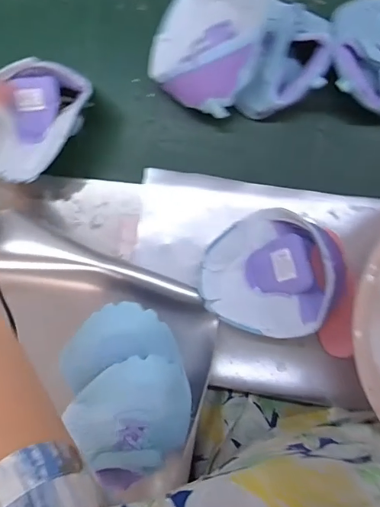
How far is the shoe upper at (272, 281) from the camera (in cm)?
48.1
